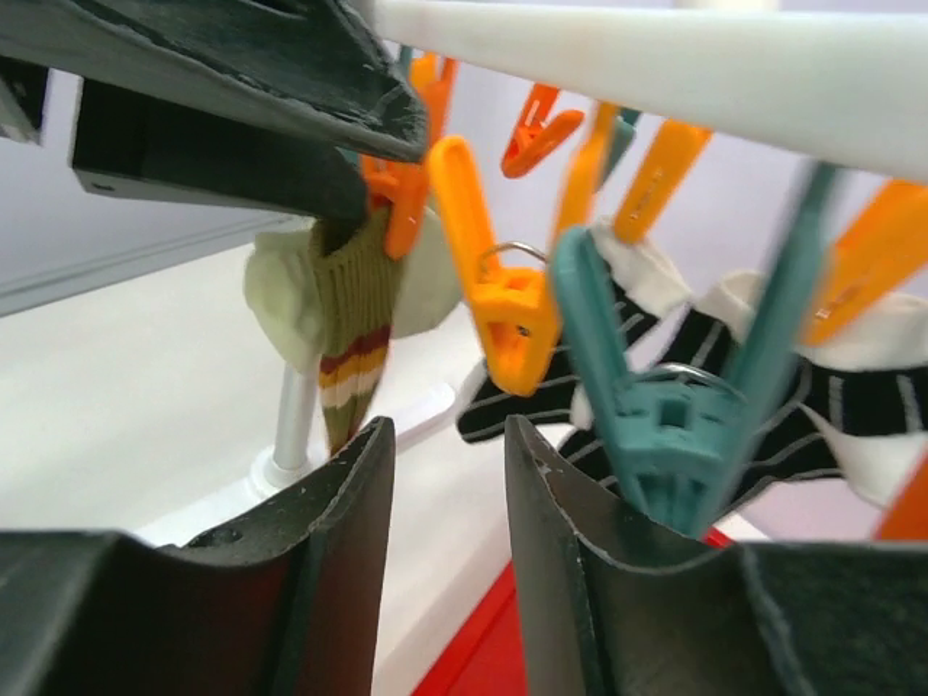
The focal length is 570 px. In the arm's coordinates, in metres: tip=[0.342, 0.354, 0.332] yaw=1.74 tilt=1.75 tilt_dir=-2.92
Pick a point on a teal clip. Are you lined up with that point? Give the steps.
Teal clip: at (667, 421)
Where the gripper would land if lowered straight down: (449, 429)
Offset right in the image ≈ 0.033 m
Offset up in the image ≈ -0.025 m
Image right, in the arm's axes = (cos(yaw), sin(yaw)) = (cos(1.74), sin(1.74)) = (-0.168, 0.986)
Image up, in the arm's axes = (-sin(yaw), cos(yaw)) = (-0.986, -0.168)
Move = offset right × image right + offset up × image up = 0.033 × (-0.168, 0.986) + (-0.025) × (-0.986, -0.168) = (0.019, 0.037) m
Goal = tip + move = (0.342, 0.354) + (0.019, 0.037) = (0.361, 0.391) m
Distance to move = √(0.019² + 0.037²) = 0.042 m
Lined up (within 0.02 m)? 0.042 ≥ 0.02, so no
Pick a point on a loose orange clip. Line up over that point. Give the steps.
Loose orange clip: at (500, 290)
Where the gripper would land if lowered straight down: (449, 429)
Offset right in the image ≈ 0.000 m
Offset up in the image ≈ 0.007 m
Image right, in the arm's axes = (cos(yaw), sin(yaw)) = (cos(1.74), sin(1.74)) = (-0.168, 0.986)
Image up, in the arm's axes = (-sin(yaw), cos(yaw)) = (-0.986, -0.168)
Move = offset right × image right + offset up × image up = 0.000 × (-0.168, 0.986) + 0.007 × (-0.986, -0.168) = (-0.007, -0.001) m
Goal = tip + move = (0.342, 0.354) + (-0.007, -0.001) = (0.335, 0.353) m
Distance to move = √((-0.007)² + (-0.001)²) = 0.007 m
Lined up before moving (within 0.02 m)? 0.007 < 0.02, so yes
